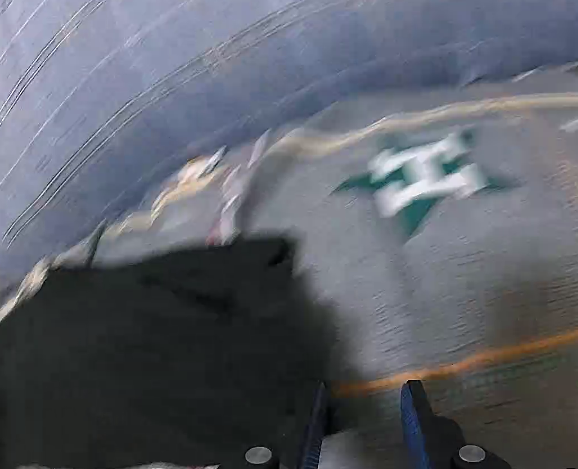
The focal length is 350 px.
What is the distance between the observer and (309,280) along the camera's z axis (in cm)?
17.7

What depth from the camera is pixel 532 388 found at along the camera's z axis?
0.315 feet

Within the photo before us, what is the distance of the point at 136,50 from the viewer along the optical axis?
0.310m

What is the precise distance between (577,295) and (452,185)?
0.093 m

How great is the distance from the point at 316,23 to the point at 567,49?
270mm

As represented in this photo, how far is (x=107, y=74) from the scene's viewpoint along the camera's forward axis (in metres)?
0.322

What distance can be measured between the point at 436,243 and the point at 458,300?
0.035m

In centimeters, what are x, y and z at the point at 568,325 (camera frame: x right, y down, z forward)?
(11.2, 3.3, 10.3)

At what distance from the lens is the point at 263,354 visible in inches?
6.16

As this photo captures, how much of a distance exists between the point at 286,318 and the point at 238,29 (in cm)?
28.2

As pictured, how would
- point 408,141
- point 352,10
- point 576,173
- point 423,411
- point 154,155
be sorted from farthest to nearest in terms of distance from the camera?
1. point 154,155
2. point 352,10
3. point 408,141
4. point 576,173
5. point 423,411

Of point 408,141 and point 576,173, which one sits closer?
point 576,173

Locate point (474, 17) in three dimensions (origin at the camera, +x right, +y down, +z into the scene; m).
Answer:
(0.167, -0.232, 0.265)

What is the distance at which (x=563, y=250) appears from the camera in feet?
0.410

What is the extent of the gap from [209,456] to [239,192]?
177 millimetres

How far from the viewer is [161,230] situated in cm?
27.3

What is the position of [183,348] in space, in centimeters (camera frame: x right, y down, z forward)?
(-6.0, 5.9, 17.7)

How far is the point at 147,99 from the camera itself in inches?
13.32

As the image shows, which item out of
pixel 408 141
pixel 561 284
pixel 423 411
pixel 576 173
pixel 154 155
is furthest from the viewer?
pixel 154 155

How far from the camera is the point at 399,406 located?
0.117 metres

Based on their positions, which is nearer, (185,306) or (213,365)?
(213,365)

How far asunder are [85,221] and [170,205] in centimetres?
22.4

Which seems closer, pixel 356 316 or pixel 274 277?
pixel 356 316
